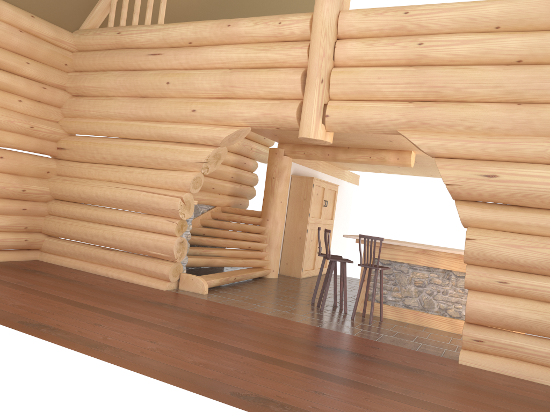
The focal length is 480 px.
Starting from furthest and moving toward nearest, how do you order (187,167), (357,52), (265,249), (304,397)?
(265,249) > (187,167) > (357,52) > (304,397)

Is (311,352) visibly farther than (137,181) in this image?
No

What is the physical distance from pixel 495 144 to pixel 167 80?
518cm

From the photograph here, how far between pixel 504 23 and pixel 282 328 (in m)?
4.72

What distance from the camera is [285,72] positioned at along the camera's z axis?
23.1 ft

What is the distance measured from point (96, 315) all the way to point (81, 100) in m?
4.84

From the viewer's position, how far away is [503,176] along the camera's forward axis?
18.4ft

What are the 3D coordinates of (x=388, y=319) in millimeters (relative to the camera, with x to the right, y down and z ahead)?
(1820, 1838, 7669)

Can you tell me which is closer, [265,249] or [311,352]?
[311,352]

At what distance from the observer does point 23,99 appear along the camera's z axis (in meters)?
8.42

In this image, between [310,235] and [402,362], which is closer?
[402,362]

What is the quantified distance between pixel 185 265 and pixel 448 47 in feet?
17.3

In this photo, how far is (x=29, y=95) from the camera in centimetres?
842

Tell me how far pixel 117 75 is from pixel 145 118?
1.06m

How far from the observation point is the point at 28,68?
8.34 meters

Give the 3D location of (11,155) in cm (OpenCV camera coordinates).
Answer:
(-465, -90, 841)

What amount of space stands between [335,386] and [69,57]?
7.87m

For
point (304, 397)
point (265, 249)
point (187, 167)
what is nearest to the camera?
point (304, 397)

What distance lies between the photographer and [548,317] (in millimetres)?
5324

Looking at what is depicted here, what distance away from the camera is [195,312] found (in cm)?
649

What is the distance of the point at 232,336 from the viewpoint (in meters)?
5.56

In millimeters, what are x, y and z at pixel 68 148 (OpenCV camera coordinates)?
(-3911, -1083, 9020)

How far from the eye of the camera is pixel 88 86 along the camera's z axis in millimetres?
8810
